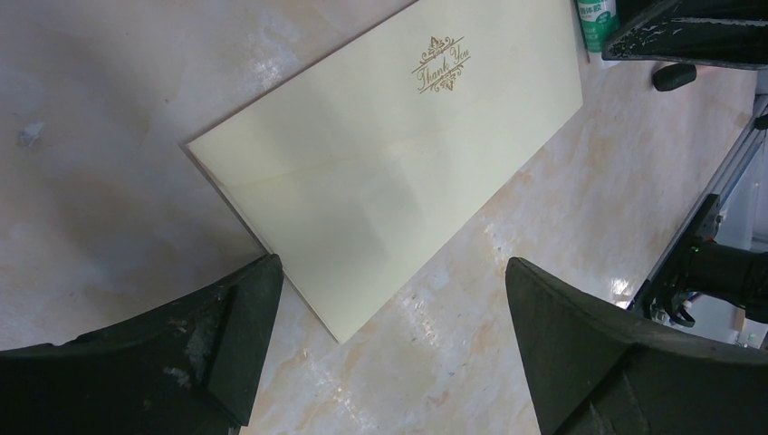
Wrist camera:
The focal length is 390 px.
**Question:** Am I closer to the glue stick near 593,24 or to the pale cream envelope near 356,165?
**Answer:** The pale cream envelope is the closer one.

